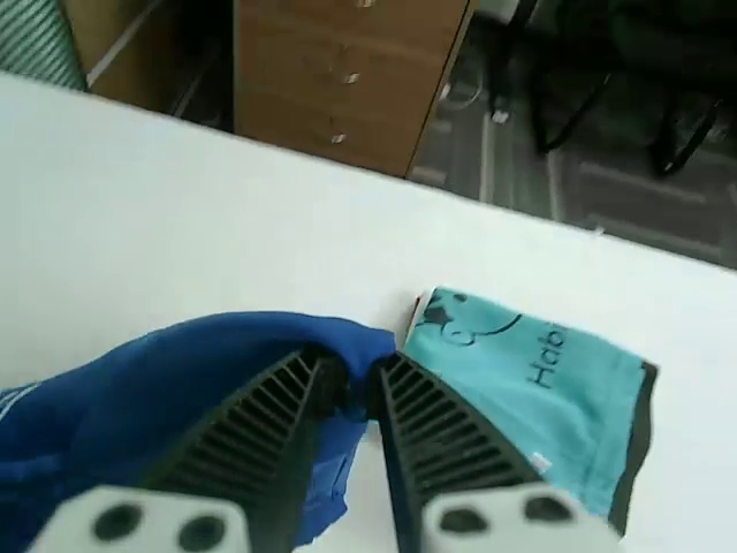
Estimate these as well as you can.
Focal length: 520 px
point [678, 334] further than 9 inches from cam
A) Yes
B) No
A) Yes
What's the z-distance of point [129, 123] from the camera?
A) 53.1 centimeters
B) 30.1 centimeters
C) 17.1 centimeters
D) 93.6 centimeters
A) 53.1 centimeters
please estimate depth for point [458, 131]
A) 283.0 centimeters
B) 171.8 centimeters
B) 171.8 centimeters
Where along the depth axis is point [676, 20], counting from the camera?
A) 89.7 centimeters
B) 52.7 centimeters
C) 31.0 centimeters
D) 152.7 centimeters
D) 152.7 centimeters
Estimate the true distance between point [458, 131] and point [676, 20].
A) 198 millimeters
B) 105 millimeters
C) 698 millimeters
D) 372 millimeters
C) 698 millimeters
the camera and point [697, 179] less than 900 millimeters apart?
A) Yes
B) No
B) No
